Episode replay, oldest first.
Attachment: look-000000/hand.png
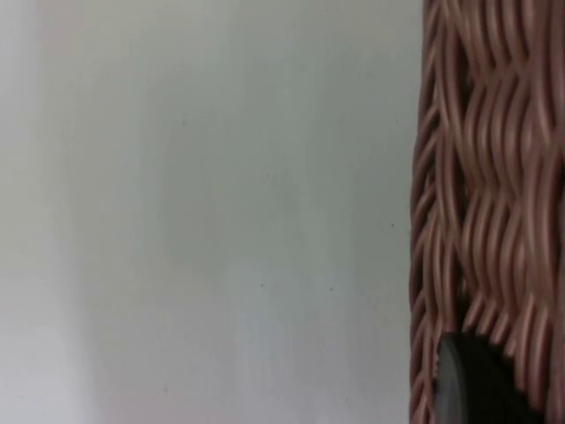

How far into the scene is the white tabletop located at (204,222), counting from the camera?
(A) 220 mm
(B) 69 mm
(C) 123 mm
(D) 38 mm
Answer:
(A)
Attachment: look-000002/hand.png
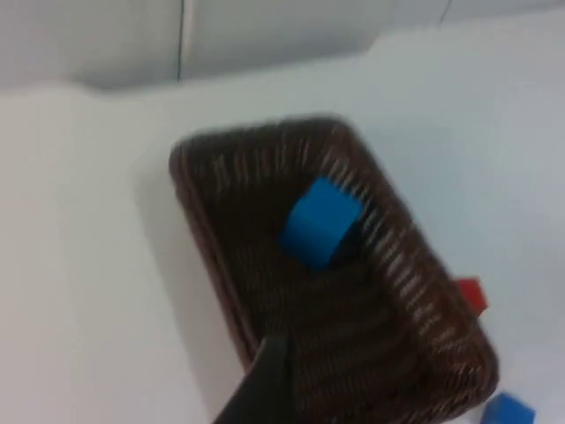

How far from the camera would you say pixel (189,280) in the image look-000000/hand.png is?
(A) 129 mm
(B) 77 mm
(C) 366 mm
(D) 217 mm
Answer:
(D)
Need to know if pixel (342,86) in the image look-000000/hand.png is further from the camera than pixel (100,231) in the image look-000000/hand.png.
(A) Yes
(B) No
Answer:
(A)
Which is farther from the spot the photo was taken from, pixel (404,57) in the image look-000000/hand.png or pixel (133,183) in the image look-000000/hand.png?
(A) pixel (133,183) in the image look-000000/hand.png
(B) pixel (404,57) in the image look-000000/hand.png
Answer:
(B)
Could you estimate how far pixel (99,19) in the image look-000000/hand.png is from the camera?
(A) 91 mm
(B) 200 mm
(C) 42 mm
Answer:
(B)
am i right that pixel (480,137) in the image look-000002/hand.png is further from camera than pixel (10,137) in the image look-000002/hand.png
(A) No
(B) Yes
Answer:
(B)
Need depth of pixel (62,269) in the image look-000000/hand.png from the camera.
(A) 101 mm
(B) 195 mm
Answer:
(B)
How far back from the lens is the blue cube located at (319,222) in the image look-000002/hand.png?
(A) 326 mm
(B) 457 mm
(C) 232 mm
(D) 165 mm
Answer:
(B)
